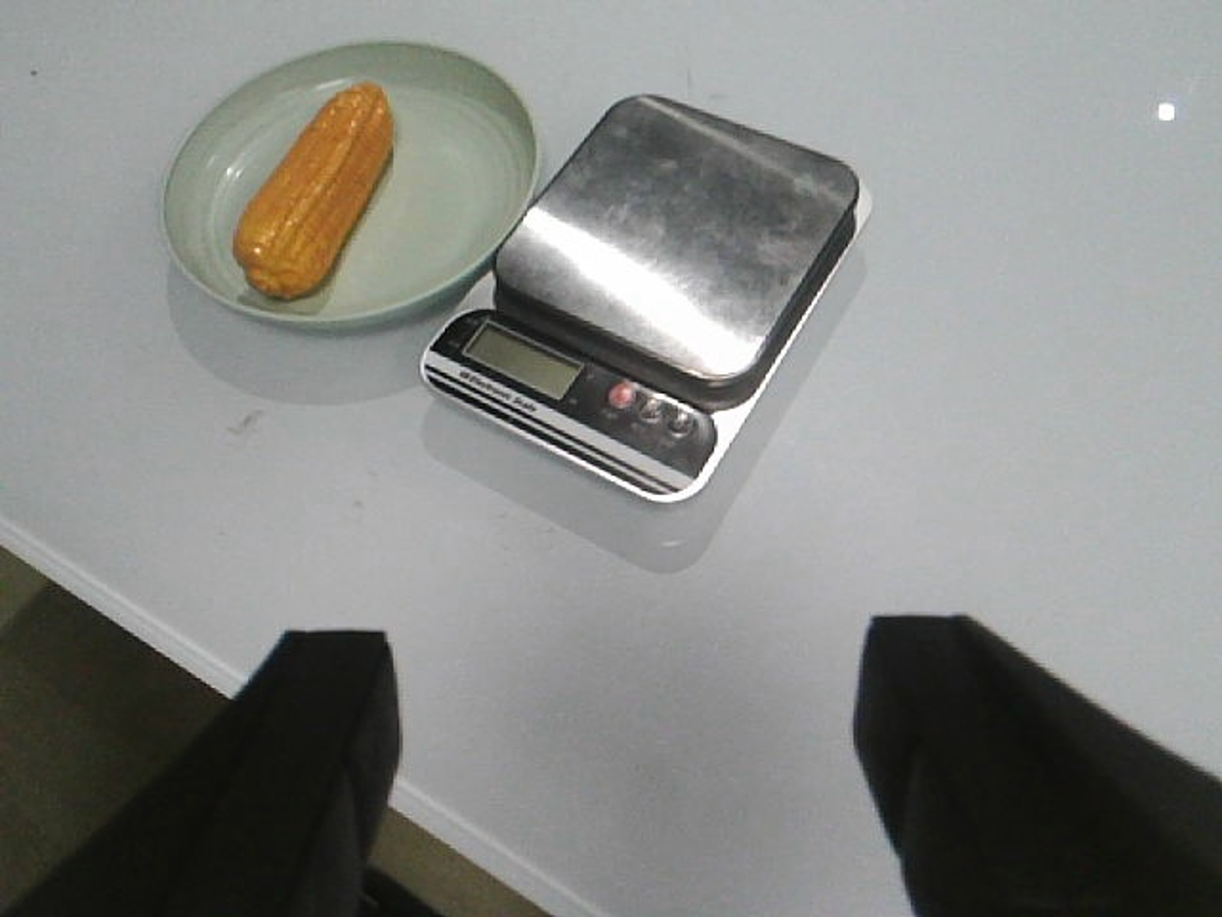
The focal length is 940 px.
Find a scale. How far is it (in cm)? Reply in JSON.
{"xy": [655, 285], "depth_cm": 42.4}
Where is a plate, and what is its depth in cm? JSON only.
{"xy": [455, 186], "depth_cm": 50.9}
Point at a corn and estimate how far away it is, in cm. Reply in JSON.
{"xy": [294, 228], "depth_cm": 45.0}
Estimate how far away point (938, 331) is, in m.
0.448
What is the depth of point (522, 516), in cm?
41.2
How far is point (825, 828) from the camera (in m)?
0.342
